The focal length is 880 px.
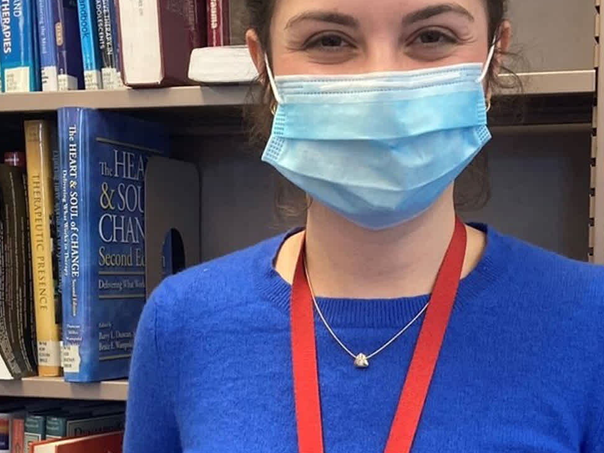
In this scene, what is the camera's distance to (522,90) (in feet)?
3.34

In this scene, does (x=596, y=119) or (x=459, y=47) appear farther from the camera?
(x=596, y=119)

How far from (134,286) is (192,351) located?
38cm

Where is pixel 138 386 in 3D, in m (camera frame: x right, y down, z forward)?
(-0.18, 0.17, 0.96)

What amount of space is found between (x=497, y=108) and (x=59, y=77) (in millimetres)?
610

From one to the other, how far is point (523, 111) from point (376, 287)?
1.60 feet

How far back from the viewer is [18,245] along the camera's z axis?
126cm

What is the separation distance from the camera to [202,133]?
149 cm

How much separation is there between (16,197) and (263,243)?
44 cm

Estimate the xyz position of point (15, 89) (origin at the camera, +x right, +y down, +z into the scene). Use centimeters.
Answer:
(-39, -19, 123)

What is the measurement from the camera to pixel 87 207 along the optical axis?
1.17 m

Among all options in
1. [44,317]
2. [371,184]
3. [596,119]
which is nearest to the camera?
[371,184]

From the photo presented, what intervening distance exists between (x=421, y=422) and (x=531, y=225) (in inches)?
24.6

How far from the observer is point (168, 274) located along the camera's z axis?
1.37 metres

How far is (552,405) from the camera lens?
0.79 meters

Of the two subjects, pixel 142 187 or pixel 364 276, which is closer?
pixel 364 276

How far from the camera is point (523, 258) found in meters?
0.88

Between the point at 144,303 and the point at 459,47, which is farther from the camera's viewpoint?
the point at 144,303

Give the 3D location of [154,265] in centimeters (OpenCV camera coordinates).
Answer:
(-22, 6, 133)

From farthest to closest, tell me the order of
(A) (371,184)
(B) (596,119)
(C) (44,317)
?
1. (C) (44,317)
2. (B) (596,119)
3. (A) (371,184)

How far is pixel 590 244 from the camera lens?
103 cm

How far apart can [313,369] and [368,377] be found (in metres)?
0.05

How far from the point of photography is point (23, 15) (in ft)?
4.02
